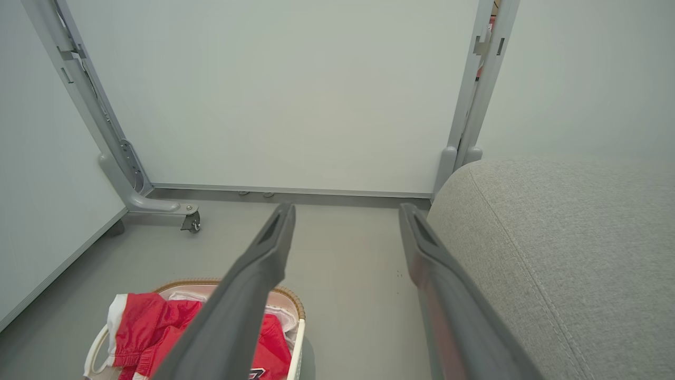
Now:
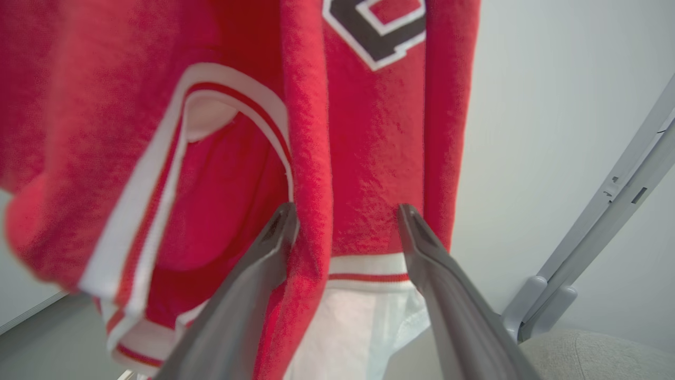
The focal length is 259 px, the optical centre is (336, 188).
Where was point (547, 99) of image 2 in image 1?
out of view
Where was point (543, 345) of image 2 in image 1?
[449, 181]
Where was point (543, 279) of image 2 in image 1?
[453, 148]
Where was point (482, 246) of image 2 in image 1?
[398, 137]
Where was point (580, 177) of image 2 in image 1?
[451, 46]
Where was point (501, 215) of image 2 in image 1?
[403, 104]
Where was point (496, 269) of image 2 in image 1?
[416, 154]
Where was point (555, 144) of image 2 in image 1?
[423, 23]
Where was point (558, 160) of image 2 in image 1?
[430, 37]
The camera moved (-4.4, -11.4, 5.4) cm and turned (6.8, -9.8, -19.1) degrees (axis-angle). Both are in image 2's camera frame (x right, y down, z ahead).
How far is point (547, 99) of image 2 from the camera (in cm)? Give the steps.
In image 1: out of view, so can't triangulate
Depth ≈ 46.6 cm
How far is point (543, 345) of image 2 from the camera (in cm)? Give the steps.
In image 1: (449, 181)
Lens distortion: too large to triangulate
Depth ≈ 37.0 cm
